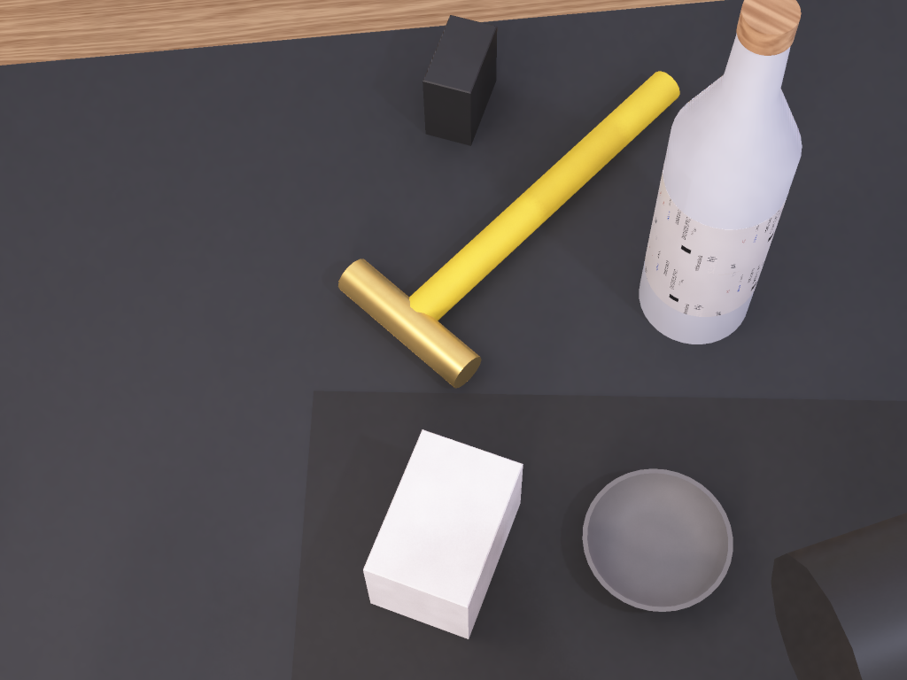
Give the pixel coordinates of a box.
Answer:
(460,80)

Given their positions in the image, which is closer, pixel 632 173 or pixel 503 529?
pixel 503 529

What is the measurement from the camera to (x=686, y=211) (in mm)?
860

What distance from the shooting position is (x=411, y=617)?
2.969 feet

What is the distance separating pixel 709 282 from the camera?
91.4 cm

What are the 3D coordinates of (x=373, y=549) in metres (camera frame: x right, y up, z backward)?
(-0.047, -0.123, -0.856)

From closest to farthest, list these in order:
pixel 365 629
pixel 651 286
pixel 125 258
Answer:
pixel 365 629 < pixel 651 286 < pixel 125 258

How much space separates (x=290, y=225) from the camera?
1040mm

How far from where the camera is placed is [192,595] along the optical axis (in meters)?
0.917

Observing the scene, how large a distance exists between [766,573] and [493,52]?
16.39 inches

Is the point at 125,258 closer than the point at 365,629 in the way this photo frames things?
No

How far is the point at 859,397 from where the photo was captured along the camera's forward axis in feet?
3.188

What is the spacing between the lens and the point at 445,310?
99.0cm

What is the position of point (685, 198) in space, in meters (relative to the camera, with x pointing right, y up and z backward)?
(0.136, 0.083, -0.852)

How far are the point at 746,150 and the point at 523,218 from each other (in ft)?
0.769

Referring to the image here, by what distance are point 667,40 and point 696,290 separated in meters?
0.270

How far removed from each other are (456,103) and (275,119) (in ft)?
0.480

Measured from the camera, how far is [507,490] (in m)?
0.872
